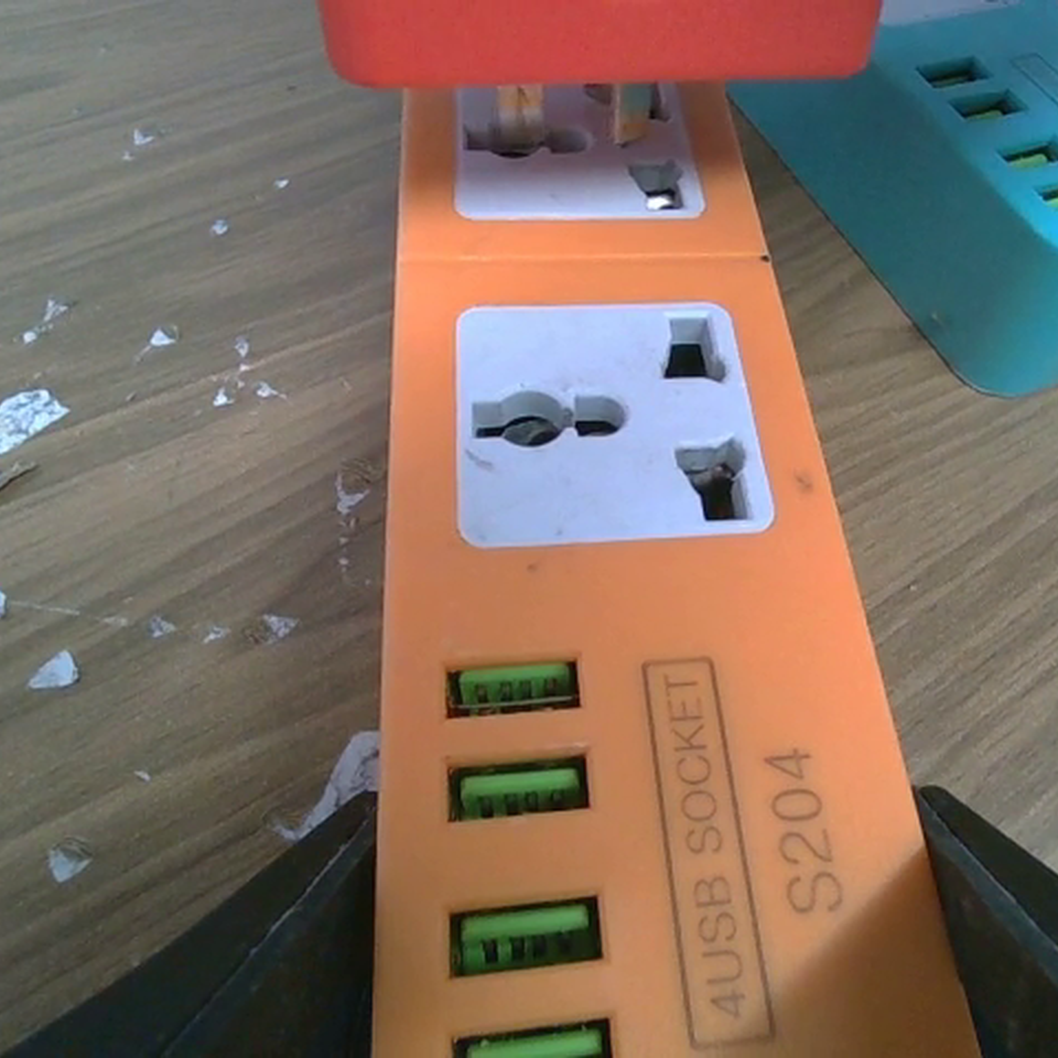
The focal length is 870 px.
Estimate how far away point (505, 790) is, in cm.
8.3
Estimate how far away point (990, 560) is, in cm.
13.3
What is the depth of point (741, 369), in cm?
10.6
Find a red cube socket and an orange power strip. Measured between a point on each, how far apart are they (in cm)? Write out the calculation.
Red cube socket: pixel (382, 42), depth: about 8.0 cm
Orange power strip: pixel (651, 843), depth: about 7.9 cm
Difference across the image: about 7.8 cm
Depth difference = 8.0 - 7.9 = 0.1 cm
Straight-line distance = sqrt(difference across the image^2 + depth difference^2) = sqrt(7.8^2 + 0.1^2) = 7.8 cm
